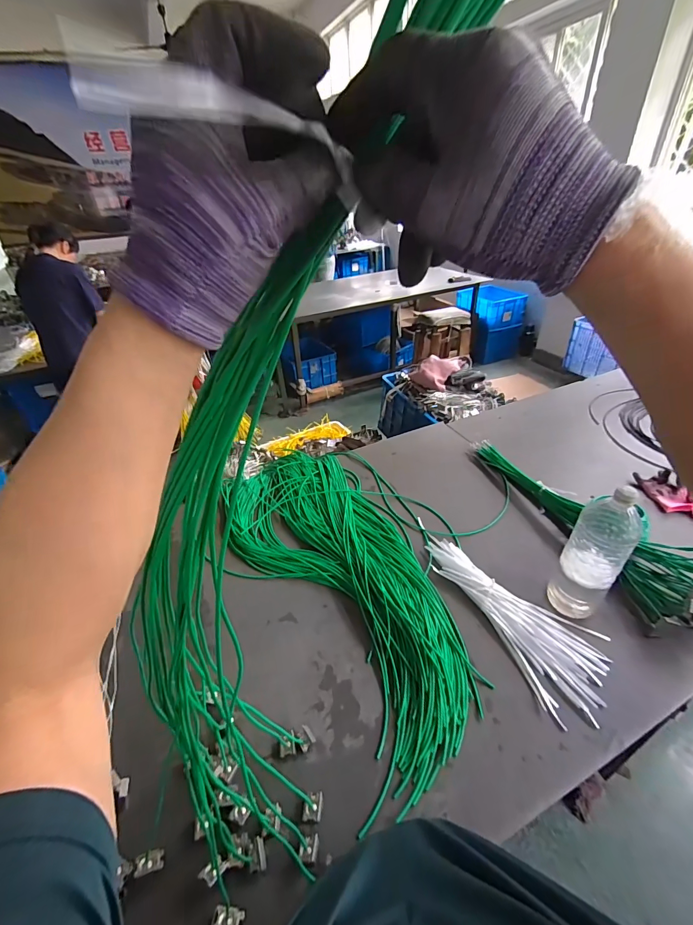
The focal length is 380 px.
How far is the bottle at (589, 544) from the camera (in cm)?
74.2
